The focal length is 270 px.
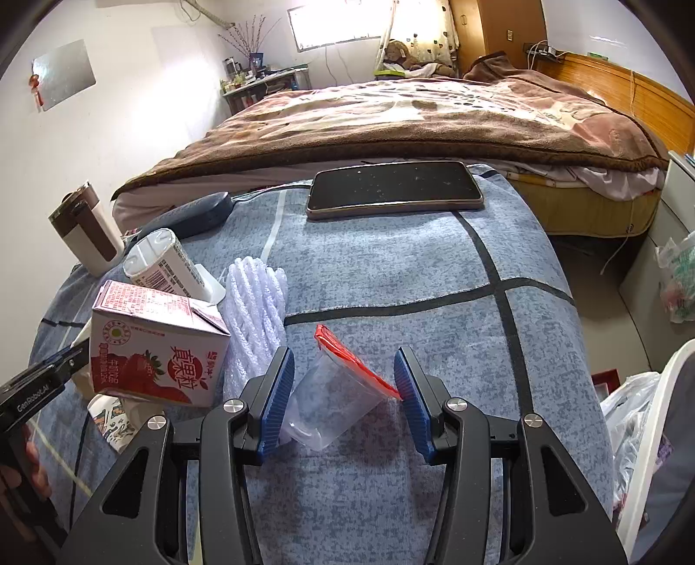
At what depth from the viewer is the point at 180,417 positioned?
0.417 ft

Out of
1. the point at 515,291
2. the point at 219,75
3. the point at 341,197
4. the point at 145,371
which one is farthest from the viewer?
the point at 219,75

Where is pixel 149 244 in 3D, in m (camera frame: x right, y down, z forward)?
(-0.134, -0.031, 0.153)

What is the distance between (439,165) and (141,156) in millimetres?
1700

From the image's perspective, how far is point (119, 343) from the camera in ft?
0.281

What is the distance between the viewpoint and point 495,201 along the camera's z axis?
0.200m

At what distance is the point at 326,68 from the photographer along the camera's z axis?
1.912m

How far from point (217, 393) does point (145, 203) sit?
0.702 metres

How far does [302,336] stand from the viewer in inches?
5.93

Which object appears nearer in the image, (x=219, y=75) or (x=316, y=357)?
(x=316, y=357)

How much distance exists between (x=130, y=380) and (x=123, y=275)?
0.243 meters

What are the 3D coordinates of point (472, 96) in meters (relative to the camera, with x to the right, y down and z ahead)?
(0.593, -0.859, 0.858)

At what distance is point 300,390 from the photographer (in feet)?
0.389

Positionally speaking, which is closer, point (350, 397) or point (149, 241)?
point (350, 397)

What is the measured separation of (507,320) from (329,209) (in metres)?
0.165

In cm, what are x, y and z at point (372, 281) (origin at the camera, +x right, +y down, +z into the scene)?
(2.0, -0.5, 16.5)

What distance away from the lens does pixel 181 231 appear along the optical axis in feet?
0.853

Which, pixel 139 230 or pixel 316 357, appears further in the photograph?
pixel 139 230

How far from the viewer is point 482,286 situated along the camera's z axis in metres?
0.136

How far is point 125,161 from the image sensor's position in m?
1.020

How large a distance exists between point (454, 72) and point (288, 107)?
1754 mm

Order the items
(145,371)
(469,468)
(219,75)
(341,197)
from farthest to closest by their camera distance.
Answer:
(219,75) → (341,197) → (145,371) → (469,468)

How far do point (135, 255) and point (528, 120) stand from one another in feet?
2.930
